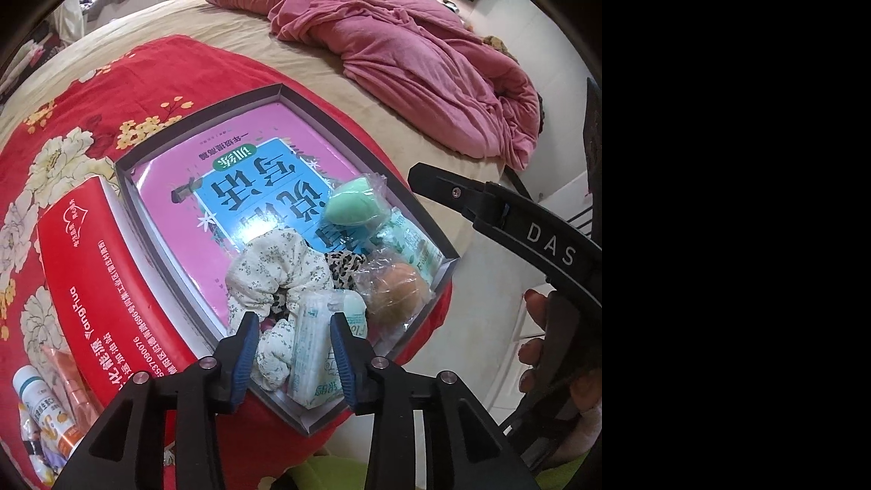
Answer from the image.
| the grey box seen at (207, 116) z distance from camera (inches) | 8.4 |
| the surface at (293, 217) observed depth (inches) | 8.3 |
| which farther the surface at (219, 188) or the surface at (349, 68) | surface at (349, 68) |
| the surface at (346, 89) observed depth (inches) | 12.3 |
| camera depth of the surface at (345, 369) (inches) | 3.4 |
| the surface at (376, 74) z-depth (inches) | 11.0 |
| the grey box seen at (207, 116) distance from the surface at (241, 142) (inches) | 2.2 |
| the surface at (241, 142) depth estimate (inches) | 8.9 |
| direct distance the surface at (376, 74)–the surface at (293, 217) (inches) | 12.1 |
